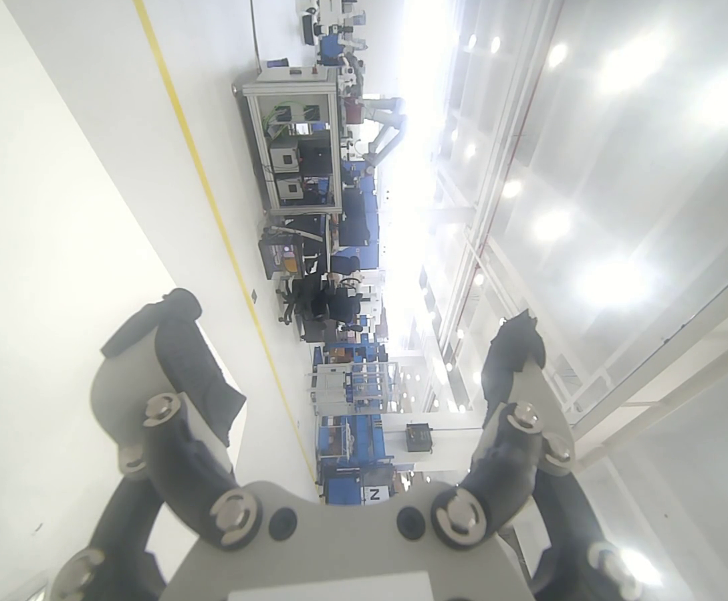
farther-by the spot at pixel (547, 61) vs the spot at pixel (228, 265) ... 2.66 metres
Euclidean the spot at pixel (198, 44)–the spot at pixel (303, 43) ... 2.57 metres
farther object (the spot at pixel (198, 44) | the spot at pixel (693, 399)) ... The spot at pixel (693, 399)
the spot at pixel (218, 93) to the spot at pixel (693, 399) dist ... 6.27 metres
